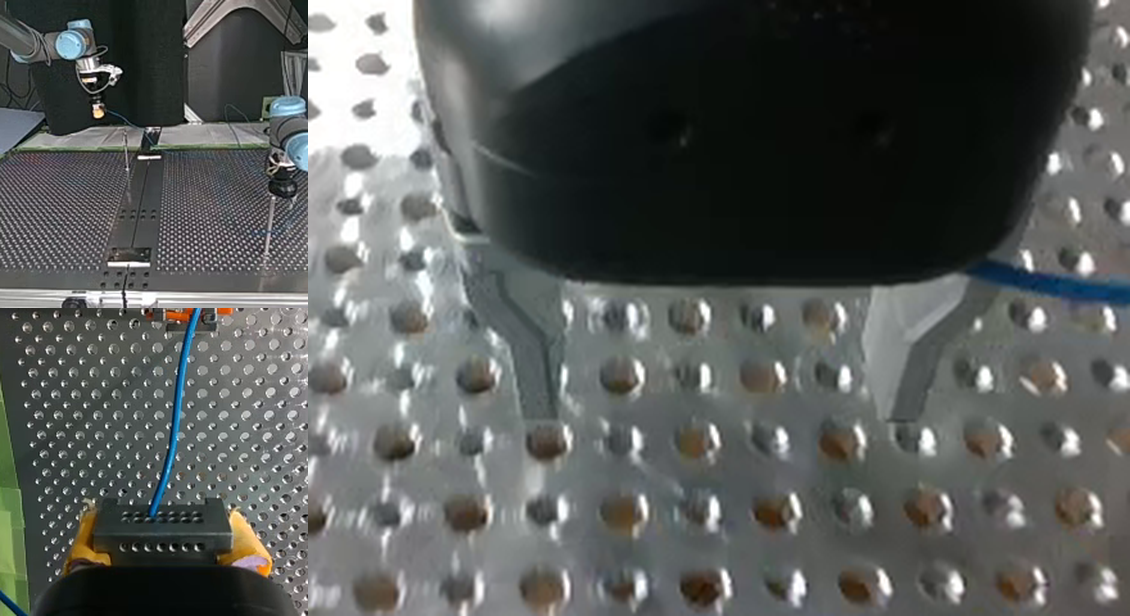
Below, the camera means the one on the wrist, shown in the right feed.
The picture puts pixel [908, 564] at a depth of 7 inches.
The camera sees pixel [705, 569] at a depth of 6 inches.
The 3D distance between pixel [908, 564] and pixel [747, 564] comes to 1 inch.
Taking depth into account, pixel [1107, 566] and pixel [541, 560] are 4 inches apart.
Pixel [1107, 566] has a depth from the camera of 7 inches.
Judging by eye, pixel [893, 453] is 7 inches from the camera.
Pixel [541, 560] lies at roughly 6 inches from the camera.
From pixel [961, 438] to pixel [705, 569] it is 2 inches.
